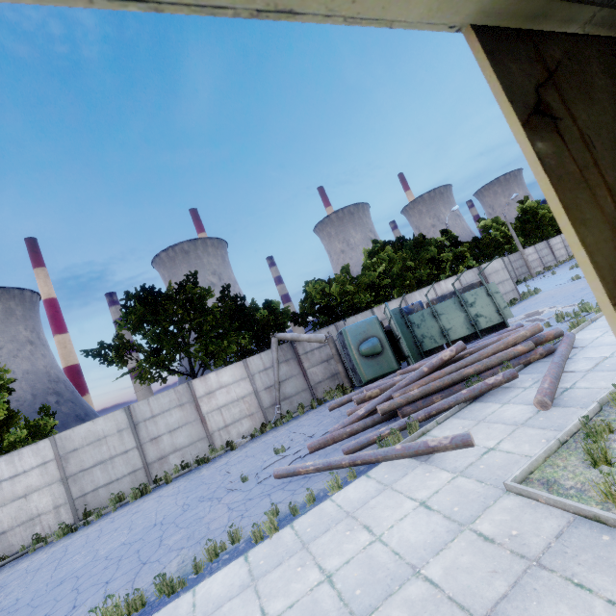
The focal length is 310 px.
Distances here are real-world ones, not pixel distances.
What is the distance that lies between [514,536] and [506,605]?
1006mm

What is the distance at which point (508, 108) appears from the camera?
666 millimetres

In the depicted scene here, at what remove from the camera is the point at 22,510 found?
40.5 ft

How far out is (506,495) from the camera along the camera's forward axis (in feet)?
16.0

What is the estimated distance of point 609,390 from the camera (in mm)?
6391

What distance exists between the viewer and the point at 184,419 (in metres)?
15.1

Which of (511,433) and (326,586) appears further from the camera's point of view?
(511,433)

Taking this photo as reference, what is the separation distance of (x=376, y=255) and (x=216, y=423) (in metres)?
16.1

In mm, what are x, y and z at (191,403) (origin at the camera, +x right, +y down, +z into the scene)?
(-5844, 4786, 15391)

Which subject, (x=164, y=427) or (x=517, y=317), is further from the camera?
(x=517, y=317)

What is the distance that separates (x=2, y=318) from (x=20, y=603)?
95713 millimetres

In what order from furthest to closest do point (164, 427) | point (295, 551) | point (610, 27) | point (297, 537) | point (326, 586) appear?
point (164, 427)
point (297, 537)
point (295, 551)
point (326, 586)
point (610, 27)

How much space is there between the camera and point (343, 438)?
32.4ft

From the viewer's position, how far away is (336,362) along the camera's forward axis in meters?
16.9

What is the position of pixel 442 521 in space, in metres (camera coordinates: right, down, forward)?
(2.13, 3.39, 4.89)

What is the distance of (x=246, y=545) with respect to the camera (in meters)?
6.39

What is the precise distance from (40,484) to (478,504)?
1634cm

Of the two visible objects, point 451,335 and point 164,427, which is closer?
point 164,427

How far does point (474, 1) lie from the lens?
0.63 metres

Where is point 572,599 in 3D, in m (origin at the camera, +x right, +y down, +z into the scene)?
(2.70, 2.98, 3.15)

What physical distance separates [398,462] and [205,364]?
13.5 metres

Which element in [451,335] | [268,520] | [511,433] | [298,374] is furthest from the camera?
[298,374]

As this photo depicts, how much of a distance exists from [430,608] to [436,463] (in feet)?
10.6
